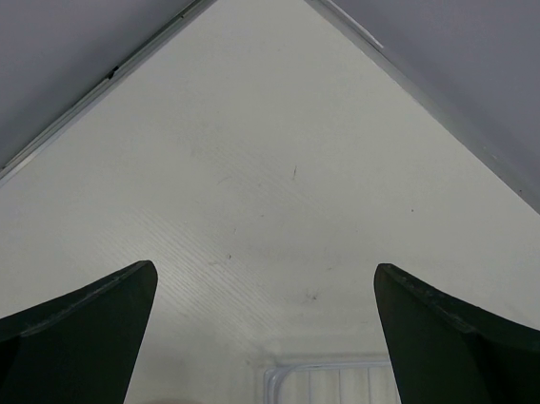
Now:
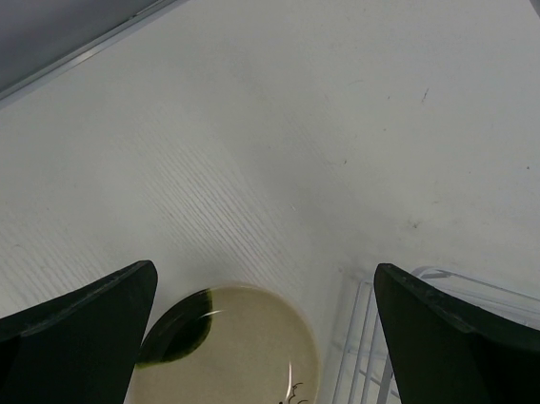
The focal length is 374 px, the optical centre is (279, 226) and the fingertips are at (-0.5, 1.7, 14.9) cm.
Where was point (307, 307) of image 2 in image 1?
out of view
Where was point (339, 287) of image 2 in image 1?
[251, 381]
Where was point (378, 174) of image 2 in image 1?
[266, 259]
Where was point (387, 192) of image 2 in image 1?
[278, 274]
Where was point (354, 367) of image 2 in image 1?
out of view
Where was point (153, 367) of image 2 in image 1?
out of view
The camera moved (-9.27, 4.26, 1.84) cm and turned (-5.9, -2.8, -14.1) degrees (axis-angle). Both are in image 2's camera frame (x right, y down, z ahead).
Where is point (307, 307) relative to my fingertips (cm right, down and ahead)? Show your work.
Match in image 1: out of view, so can't triangulate
Depth by eye ≈ 32.9 cm
Right of the camera = (x - centre x) · depth / focal length = (307 - 279) · 32.9 / 374 = 2.5 cm
Down from the camera = (y - centre y) · depth / focal length = (307 - 226) · 32.9 / 374 = 7.1 cm
Offset = (right, down, depth) - fingertips = (2.5, 7.1, 32.9) - (-0.5, 1.7, 14.9) = (3.0, 5.4, 18.0) cm
Between the fingers? no
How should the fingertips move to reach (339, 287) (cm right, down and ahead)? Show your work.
Match in image 1: (251, 381)
Lens distortion: small
Without the rotation = (251, 381) rotated by (5.9, 2.8, 14.1) degrees = (239, 329)
Parallax in x = 239 - 339 = -100 px
Pixels from centre = 239 - 279 = -40 px
Depth = (focal length · move right - pixels from centre · move ahead) / parallax = (374 · (-9.27) - (-40) · 1.84) / (-100) = (-3466.98 - (-73.6)) / (-100) = -3393.38 / (-100) = 33.9 cm
Right of the camera = (x - centre x) · depth / focal length = (339 - 279) · 33.9 / 374 = 5.4 cm
Down from the camera = (y - centre y) · depth / focal length = (287 - 226) · 33.9 / 374 = 5.5 cm
Offset = (right, down, depth) - fingertips = (5.4, 5.5, 33.9) - (-0.5, 1.7, 14.9) = (5.9, 3.8, 19.0) cm
Between the fingers? no
